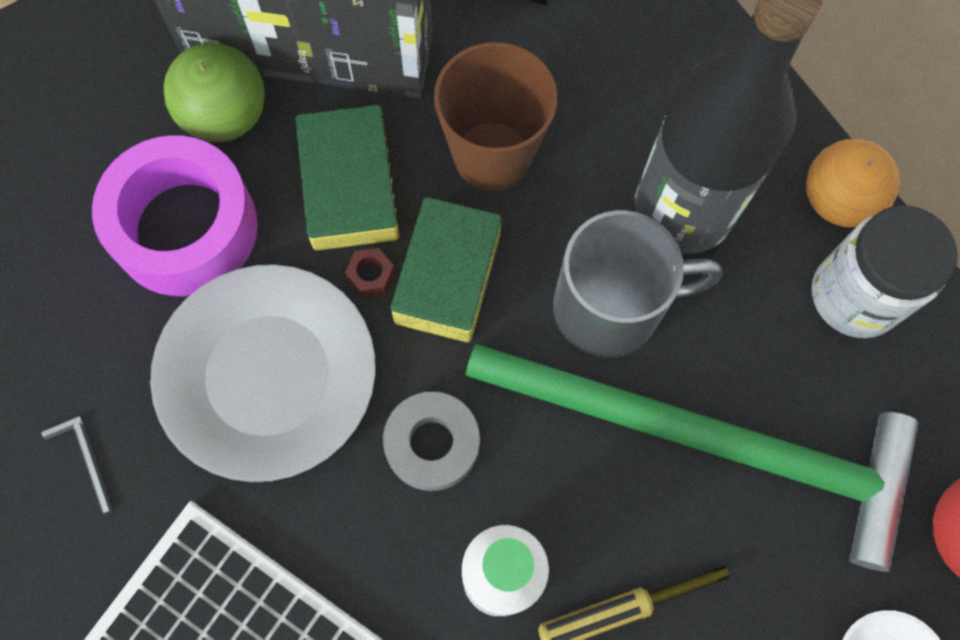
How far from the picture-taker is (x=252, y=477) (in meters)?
0.709

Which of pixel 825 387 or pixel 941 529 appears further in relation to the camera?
pixel 825 387

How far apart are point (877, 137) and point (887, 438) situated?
1.736 feet

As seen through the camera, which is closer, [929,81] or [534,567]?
[534,567]

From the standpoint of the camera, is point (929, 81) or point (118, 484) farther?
point (929, 81)

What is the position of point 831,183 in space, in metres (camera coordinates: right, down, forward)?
(0.263, -0.102, 0.747)

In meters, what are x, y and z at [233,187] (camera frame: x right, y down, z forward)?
(-0.184, -0.099, 0.744)

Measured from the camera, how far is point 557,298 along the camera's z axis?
0.737 m

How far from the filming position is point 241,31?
76.6 cm

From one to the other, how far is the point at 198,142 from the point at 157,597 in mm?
332

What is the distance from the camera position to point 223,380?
2.446 ft

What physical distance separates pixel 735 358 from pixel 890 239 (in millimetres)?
143

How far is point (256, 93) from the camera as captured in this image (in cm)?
76.9

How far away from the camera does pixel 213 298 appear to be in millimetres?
752

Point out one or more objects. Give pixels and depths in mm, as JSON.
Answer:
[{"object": "screwdriver", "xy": [621, 609], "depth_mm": 684}, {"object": "plate", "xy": [262, 373], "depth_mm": 747}]

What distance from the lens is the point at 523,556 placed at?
0.573 metres

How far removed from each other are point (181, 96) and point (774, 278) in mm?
475

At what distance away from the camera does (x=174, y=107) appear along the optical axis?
0.758 meters
